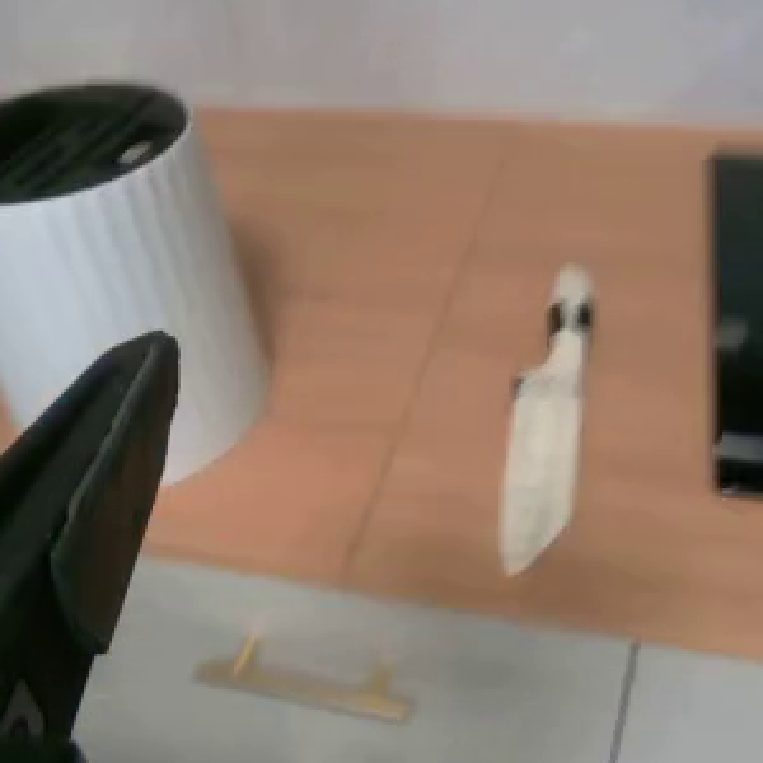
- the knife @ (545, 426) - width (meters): 0.045
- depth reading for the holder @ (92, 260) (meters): 0.393
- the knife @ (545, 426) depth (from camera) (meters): 0.495
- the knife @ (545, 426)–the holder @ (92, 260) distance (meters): 0.264
